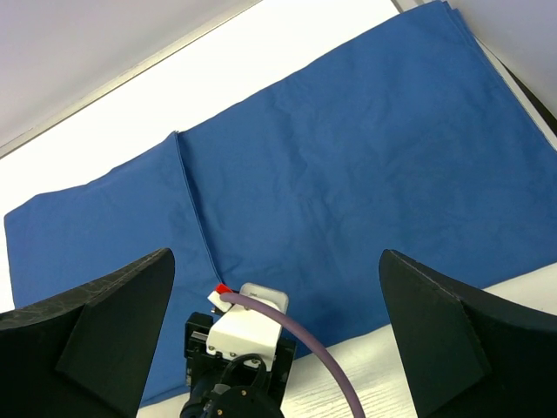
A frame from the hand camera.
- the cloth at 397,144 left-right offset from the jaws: Right by 16 centimetres
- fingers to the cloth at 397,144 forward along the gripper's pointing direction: 26 centimetres
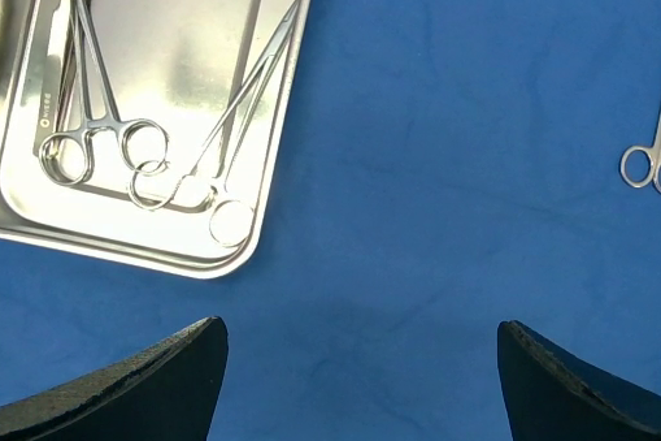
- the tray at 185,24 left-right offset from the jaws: Left by 11 centimetres
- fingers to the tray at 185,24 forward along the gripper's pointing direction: 22 centimetres
